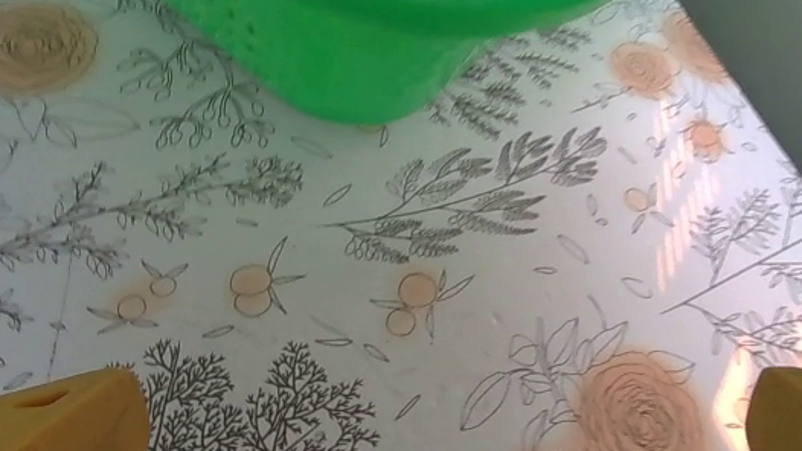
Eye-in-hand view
(1) Sideways distance, fingertips to the green basket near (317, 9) (m)?
Solution: left by 0.022 metres
(2) How far away from the viewer does the green basket sit (m)?
Solution: 0.104 metres
